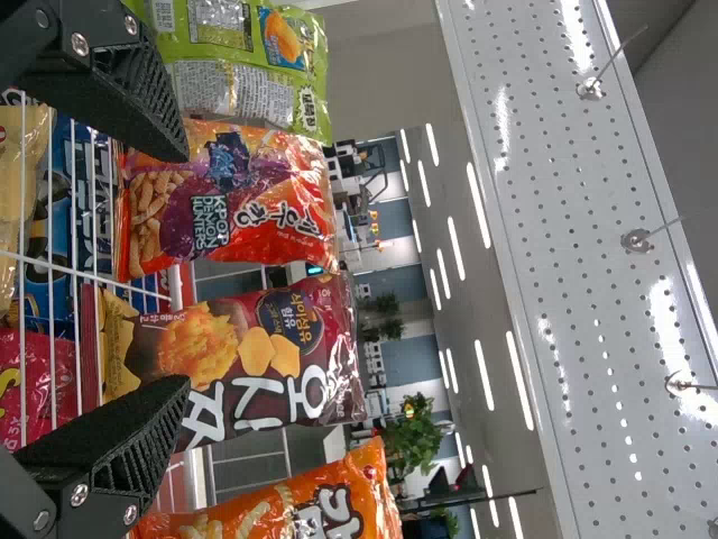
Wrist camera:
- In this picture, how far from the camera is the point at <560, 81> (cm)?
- 49.3 cm.
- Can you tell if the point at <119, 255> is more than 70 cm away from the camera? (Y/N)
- N.
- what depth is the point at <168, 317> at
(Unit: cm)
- 35.4 cm.
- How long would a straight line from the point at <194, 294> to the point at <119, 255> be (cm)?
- 10.3 cm.
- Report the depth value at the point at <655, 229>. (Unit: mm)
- 457 mm.
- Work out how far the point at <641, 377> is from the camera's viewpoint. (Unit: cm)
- 43.2 cm.
